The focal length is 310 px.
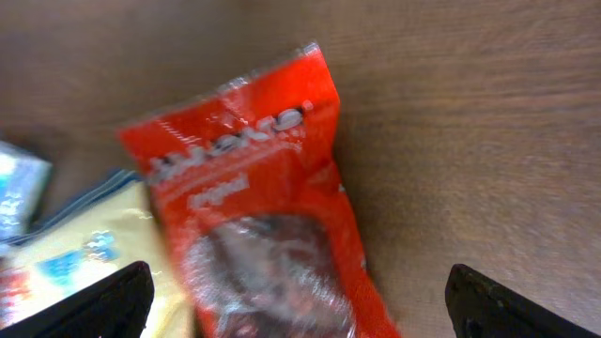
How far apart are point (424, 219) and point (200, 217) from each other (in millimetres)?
106

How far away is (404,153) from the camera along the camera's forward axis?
153mm

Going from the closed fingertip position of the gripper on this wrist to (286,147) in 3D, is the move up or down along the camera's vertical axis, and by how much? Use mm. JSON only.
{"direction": "up", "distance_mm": 44}

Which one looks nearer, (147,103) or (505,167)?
(505,167)

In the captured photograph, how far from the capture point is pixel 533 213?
0.132 m

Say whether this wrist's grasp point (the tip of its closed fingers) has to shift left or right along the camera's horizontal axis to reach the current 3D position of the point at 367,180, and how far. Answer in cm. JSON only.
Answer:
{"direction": "right", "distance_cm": 3.6}

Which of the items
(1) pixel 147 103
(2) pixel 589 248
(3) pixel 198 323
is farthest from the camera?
(1) pixel 147 103

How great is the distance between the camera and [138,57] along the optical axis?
221 mm

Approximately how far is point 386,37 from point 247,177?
10.8cm

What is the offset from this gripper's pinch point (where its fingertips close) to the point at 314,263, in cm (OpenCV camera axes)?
(0.7, 0.6, 3.6)

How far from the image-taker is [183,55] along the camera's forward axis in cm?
20.8

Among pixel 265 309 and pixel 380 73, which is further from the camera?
pixel 380 73

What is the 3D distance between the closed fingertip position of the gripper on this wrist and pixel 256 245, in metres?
0.043

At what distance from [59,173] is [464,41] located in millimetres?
280

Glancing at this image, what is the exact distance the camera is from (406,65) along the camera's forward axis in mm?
160

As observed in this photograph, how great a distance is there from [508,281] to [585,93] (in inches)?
3.53

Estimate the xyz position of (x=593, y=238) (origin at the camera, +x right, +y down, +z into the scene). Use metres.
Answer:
(0.121, 0.029, 0.124)

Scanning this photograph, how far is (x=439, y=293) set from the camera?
0.450 feet

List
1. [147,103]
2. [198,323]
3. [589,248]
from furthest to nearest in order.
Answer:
[147,103], [198,323], [589,248]

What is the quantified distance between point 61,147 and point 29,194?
40 mm

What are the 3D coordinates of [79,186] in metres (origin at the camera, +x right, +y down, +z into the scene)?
(-0.157, 0.013, 0.216)

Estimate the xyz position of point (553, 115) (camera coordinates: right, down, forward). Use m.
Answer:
(0.115, -0.023, 0.136)

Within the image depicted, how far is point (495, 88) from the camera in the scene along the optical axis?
14.5 centimetres

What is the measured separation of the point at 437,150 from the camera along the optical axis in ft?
0.487

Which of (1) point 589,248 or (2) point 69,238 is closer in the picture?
(1) point 589,248

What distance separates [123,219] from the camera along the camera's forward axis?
153 millimetres

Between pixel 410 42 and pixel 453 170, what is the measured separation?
0.234 ft
